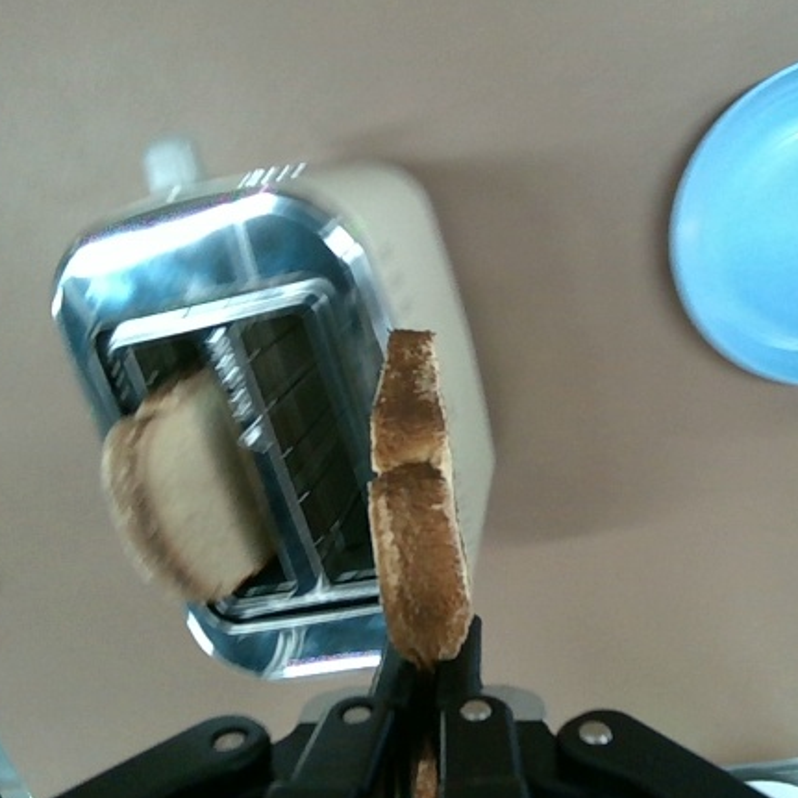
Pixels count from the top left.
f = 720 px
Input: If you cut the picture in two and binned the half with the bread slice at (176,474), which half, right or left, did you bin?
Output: Left.
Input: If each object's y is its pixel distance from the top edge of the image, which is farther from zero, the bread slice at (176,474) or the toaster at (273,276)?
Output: The bread slice.
